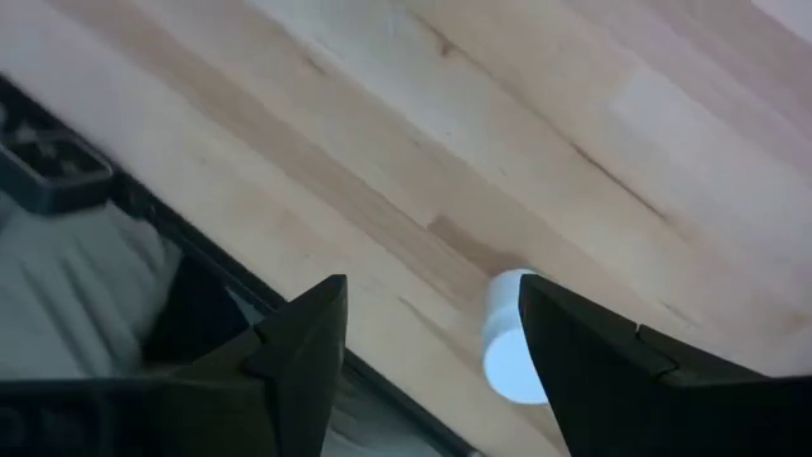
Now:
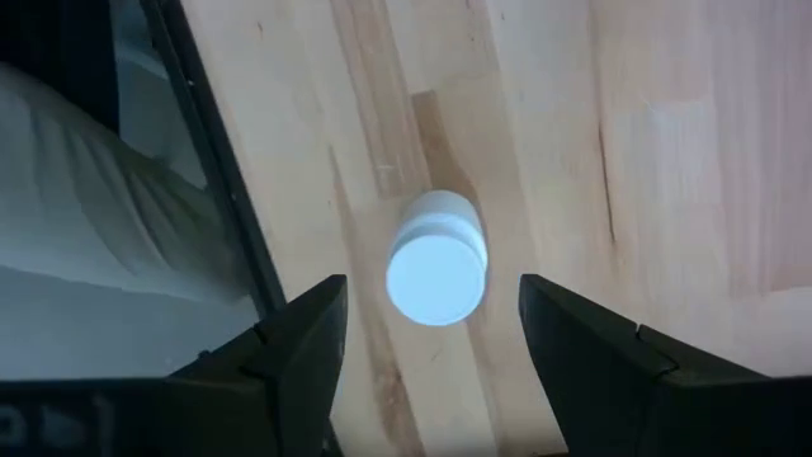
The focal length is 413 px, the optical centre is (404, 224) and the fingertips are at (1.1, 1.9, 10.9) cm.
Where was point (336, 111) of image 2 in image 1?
[386, 271]
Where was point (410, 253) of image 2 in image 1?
[499, 349]
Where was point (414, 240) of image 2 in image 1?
[499, 336]
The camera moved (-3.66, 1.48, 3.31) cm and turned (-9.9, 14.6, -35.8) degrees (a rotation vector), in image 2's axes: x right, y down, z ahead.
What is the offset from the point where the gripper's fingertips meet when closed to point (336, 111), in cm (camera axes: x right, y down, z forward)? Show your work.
Same point in image 1: (386, 271)
Lens distortion: small
With the camera's turn undone = (386, 271) rotated by (9.9, -14.6, 35.8) degrees = (280, 151)
Shift in x = 280 - 336 = -56 px
Pixels from centre = 280 - 404 = -124 px
Depth = (focal length × move right - pixels from centre × move ahead) / shift = (413 × (-3.66) - (-124) × 3.31) / (-56) = (-1511.58 - (-410.44)) / (-56) = -1101.14 / (-56) = 19.7 cm
Right of the camera = (x - centre x) × depth / focal length = (336 - 404) × 19.7 / 413 = -3.2 cm
Down from the camera = (y - centre y) × depth / focal length = (111 - 224) × 19.7 / 413 = -5.4 cm
From the fingertips = (right, down, depth) - fingertips = (-3.2, -5.4, 19.7) - (1.1, 1.9, 10.9) = (-4.3, -7.3, 8.8) cm
Between the fingers? no
